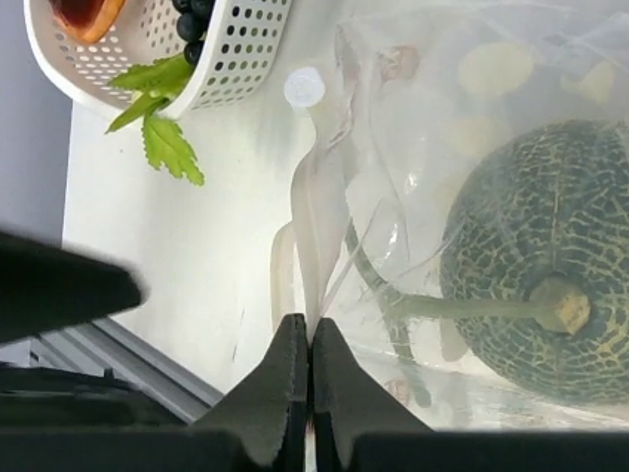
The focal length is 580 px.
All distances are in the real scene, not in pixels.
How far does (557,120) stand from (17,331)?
27.8cm

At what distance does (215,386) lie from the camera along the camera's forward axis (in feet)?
1.67

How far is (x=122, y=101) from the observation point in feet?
1.40

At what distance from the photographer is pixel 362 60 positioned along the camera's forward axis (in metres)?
0.38

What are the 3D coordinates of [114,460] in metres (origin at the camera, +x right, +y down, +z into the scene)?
(-0.012, 0.013, 0.033)

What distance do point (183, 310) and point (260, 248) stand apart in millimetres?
118

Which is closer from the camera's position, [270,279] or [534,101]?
[534,101]

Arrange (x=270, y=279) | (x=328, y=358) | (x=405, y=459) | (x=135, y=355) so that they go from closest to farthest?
(x=405, y=459), (x=328, y=358), (x=270, y=279), (x=135, y=355)

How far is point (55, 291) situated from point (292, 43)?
0.996 feet

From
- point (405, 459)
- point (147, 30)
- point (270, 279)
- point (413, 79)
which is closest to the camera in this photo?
point (405, 459)

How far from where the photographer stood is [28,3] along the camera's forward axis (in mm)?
472

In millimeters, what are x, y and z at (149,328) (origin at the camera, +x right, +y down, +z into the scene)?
(-162, 91, 565)

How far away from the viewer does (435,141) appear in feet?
1.17

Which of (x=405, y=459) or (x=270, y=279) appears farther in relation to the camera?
(x=270, y=279)

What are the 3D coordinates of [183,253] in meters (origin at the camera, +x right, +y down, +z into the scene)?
(-0.118, 0.016, 0.521)

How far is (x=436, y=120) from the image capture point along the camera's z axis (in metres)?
0.35

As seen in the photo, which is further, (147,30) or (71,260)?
(147,30)

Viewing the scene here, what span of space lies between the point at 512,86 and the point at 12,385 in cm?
29.2

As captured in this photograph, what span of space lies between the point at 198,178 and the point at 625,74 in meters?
0.26

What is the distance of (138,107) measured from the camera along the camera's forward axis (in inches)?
15.39

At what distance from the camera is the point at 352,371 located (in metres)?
0.10

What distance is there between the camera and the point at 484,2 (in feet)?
1.10

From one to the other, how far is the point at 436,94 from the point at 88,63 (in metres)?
0.30
